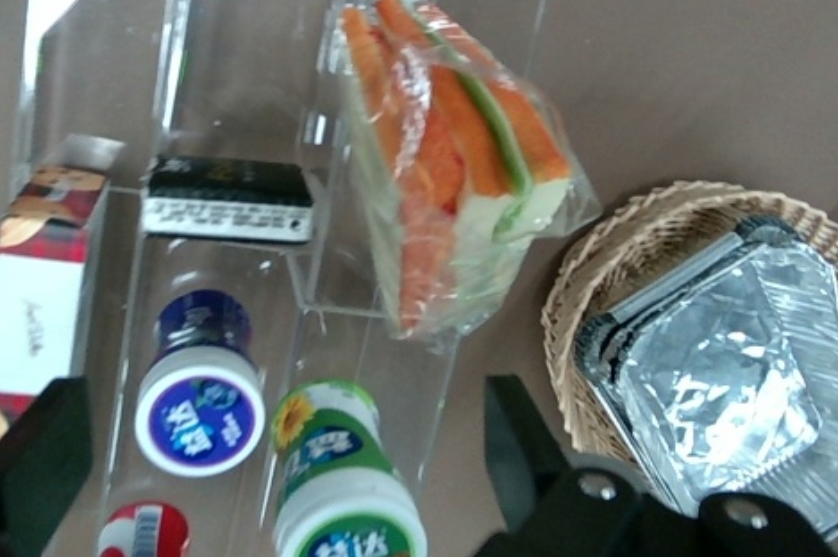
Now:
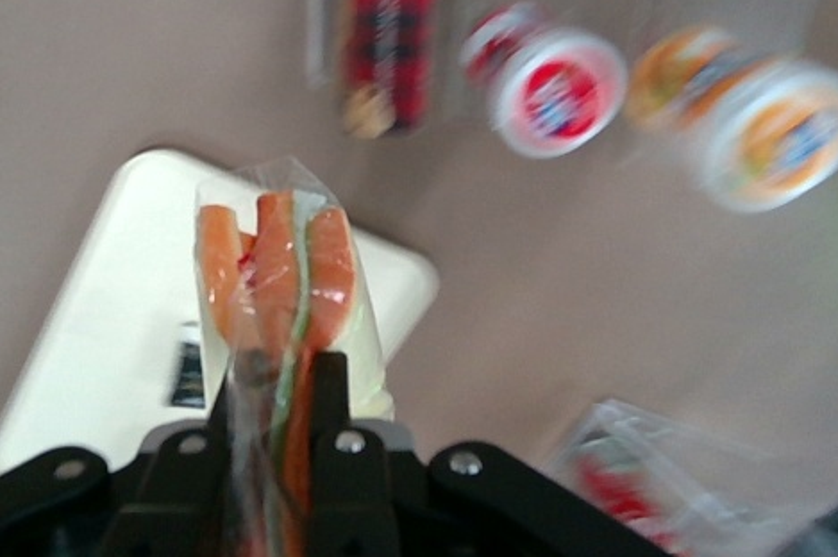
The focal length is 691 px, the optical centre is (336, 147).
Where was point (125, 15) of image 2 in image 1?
out of view
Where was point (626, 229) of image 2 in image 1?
out of view
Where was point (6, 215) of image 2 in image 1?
out of view
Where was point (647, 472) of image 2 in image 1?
out of view
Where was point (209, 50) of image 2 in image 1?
out of view
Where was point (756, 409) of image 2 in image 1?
out of view
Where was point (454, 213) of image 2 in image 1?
out of view
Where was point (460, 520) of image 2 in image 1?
on the gripper
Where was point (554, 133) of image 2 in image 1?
out of view
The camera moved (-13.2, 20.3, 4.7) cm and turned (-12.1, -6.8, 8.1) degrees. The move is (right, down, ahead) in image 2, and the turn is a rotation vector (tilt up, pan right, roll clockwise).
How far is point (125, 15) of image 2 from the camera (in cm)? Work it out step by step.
Same point in image 1: out of view, so can't triangulate
Depth by eye ≈ 46.0 cm
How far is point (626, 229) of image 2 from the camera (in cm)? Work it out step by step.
Same point in image 1: out of view, so can't triangulate
Depth by eye ≈ 56.2 cm
